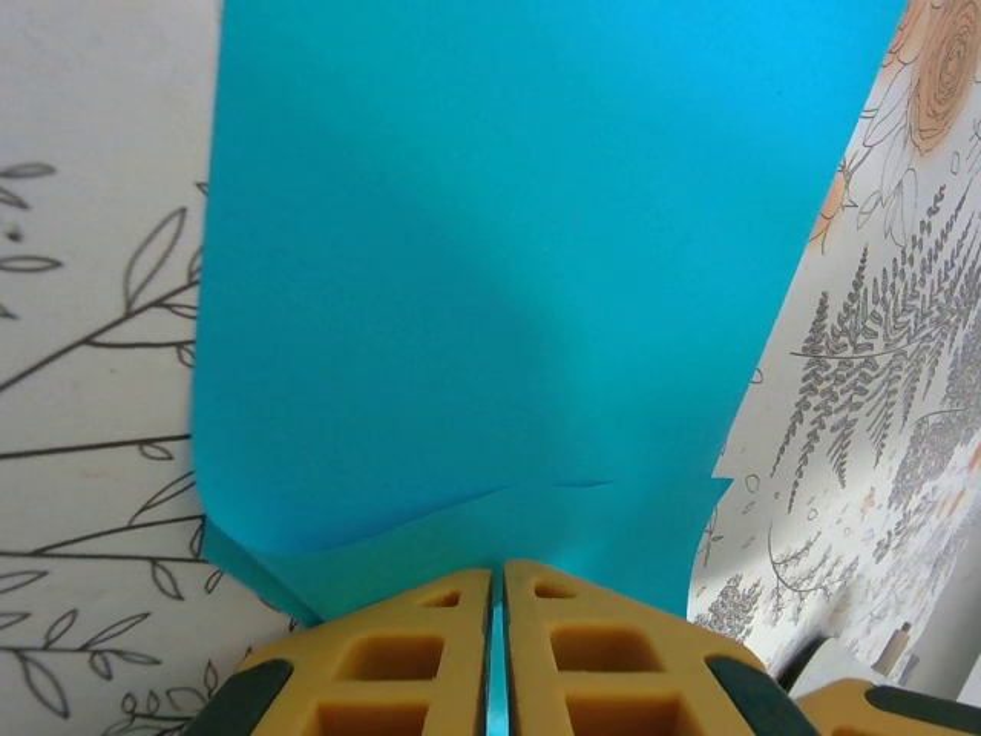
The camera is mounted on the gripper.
How far must I translate sideways so my jaws align with the sheet at pixel <520, 307>? Report lengths in meters. Format: JSON Use signs: + is right.
Answer: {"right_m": 0.003}
How far back from the lens is the sheet at pixel <520, 307>? Report lengths in meters. Format: JSON
Answer: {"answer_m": 0.077}
Up-down offset from the TCP line to the sheet at pixel <520, 307>, per the wrist camera? Report lengths in meters. Format: JSON Positive means down.
Answer: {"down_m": -0.046}
